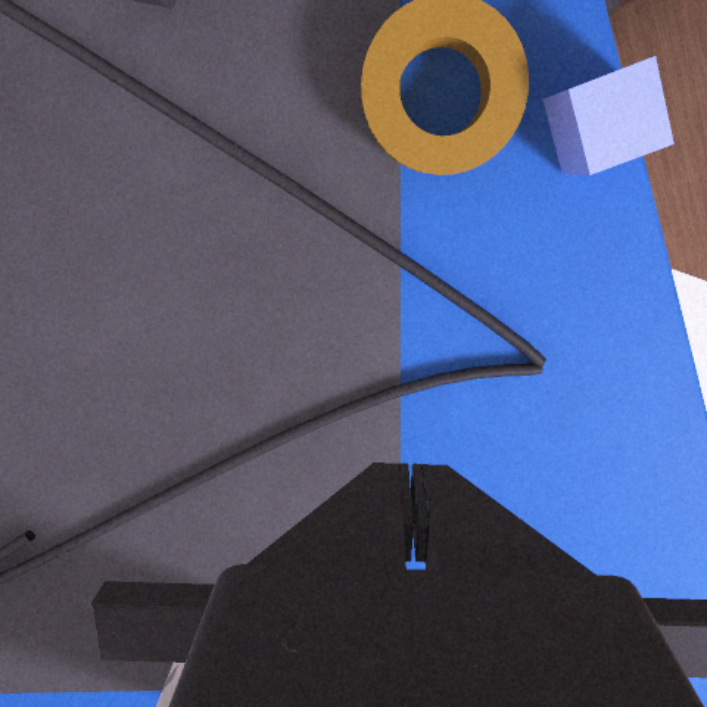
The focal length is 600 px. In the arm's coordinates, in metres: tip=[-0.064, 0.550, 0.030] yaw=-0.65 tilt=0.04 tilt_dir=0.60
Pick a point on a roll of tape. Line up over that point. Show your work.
Roll of tape: at (489, 61)
Spot straight below the gripper: (393, 337)
Gap right in the picture ≈ 0.028 m
Gap up in the picture ≈ 0.107 m
Picture right, in the arm's axes = (cos(yaw), sin(yaw)) = (cos(-0.65), sin(-0.65)) = (0.796, -0.605)
Picture up, in the arm's axes = (-sin(yaw), cos(yaw)) = (0.605, 0.796)
Move = gap right × picture right + gap up × picture up = 0.028 × (0.796, -0.605) + 0.107 × (0.605, 0.796) = (0.087, 0.068) m
New position = tip + move = (-0.064, 0.550) + (0.087, 0.068) = (0.023, 0.618) m
Distance to move = √(0.087² + 0.068²) = 0.110 m
Lined up to begin with (within 0.02 m)? 0.110 ≥ 0.02, so no
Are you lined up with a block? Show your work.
Block: at (610, 120)
Spot straight below the gripper: (393, 337)
Gap right in the picture ≈ 0.069 m
Gap up in the picture ≈ 0.088 m
Picture right, in the arm's axes = (cos(yaw), sin(yaw)) = (cos(-0.65), sin(-0.65)) = (0.796, -0.605)
Picture up, in the arm's axes = (-sin(yaw), cos(yaw)) = (0.605, 0.796)
Move = gap right × picture right + gap up × picture up = 0.069 × (0.796, -0.605) + 0.088 × (0.605, 0.796) = (0.108, 0.028) m
New position = tip + move = (-0.064, 0.550) + (0.108, 0.028) = (0.044, 0.578) m
Distance to move = √(0.108² + 0.028²) = 0.112 m
Lined up (within 0.02 m)? 0.112 ≥ 0.02, so no
